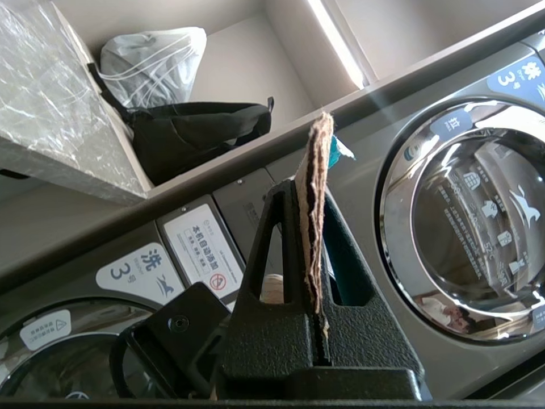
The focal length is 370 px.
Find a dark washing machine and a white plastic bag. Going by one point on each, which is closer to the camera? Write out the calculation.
Dark washing machine: at (480, 189), depth ≈ 76.3 cm
White plastic bag: at (149, 58), depth ≈ 96.0 cm
Depths: 76.3 < 96.0
Closer: dark washing machine
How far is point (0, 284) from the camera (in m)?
0.77
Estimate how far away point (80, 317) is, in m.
0.75
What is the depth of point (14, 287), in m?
0.78
